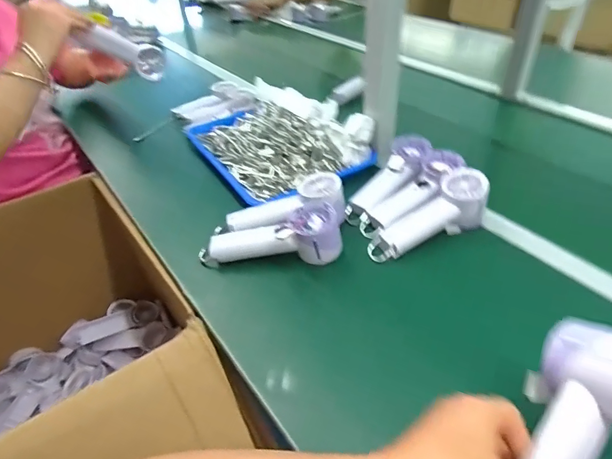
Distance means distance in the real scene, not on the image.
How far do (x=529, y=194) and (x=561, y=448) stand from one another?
88.1 centimetres

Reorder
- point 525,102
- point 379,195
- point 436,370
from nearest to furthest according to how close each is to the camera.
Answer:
point 436,370 → point 379,195 → point 525,102

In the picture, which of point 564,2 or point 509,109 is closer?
point 509,109

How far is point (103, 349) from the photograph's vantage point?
91.9cm

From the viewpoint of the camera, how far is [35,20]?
66.3cm

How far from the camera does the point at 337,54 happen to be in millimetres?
1751

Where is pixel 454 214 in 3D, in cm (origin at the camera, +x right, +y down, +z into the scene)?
(20.9, -2.2, 55.6)

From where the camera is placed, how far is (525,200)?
102.3 centimetres

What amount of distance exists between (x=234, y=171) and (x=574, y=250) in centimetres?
86.2

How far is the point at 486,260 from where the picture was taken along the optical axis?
1.830ft

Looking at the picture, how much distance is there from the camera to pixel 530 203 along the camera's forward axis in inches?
40.62

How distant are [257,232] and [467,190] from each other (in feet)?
0.985

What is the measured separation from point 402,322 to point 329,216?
18.4 centimetres

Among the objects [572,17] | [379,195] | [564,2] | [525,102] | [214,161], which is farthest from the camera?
[572,17]

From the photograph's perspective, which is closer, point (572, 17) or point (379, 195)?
point (379, 195)

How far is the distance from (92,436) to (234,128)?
560 millimetres

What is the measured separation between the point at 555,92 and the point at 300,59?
43.13 inches

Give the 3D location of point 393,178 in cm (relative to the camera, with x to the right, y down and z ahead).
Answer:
(14.1, -8.2, 64.1)

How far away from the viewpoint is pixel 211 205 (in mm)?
918

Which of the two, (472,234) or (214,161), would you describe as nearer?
(472,234)

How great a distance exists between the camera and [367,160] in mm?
713

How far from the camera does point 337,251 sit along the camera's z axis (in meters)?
0.550

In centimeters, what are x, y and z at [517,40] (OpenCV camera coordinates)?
(46.7, -41.8, 86.7)
